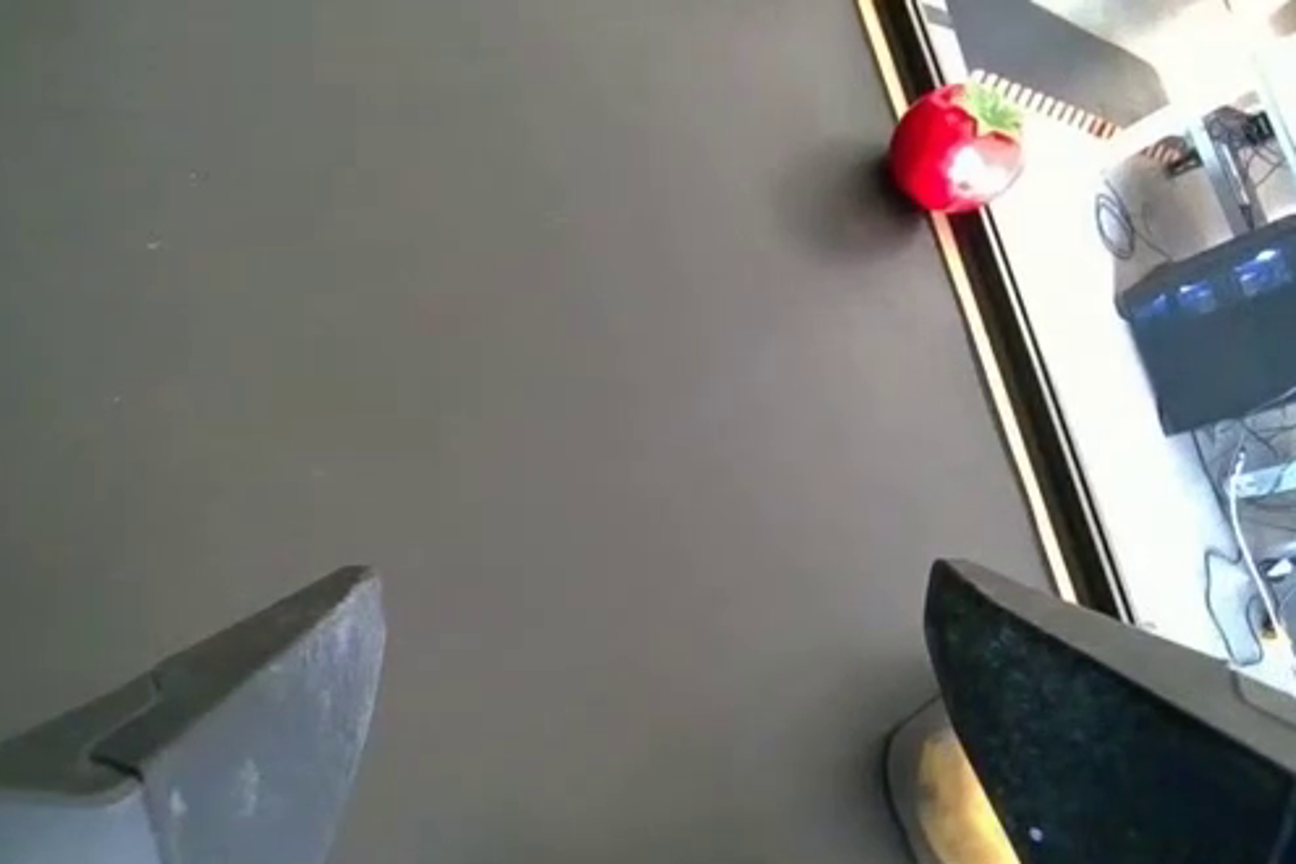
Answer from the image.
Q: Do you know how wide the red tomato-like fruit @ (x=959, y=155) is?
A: 6.7 centimeters
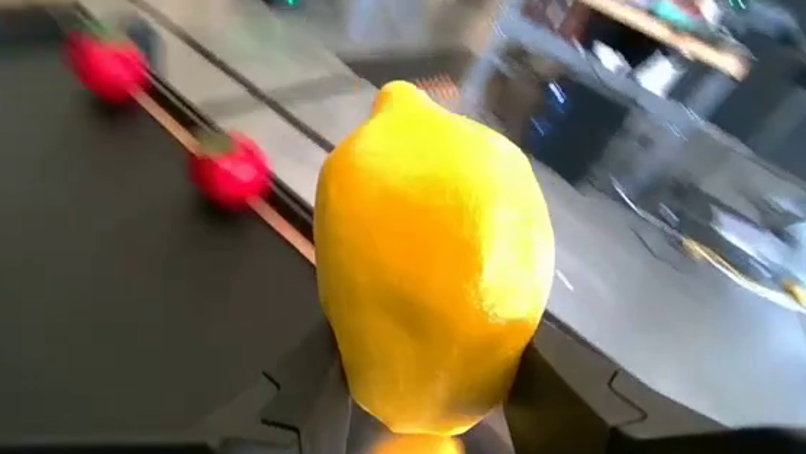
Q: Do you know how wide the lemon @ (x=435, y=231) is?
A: 4.5 centimeters
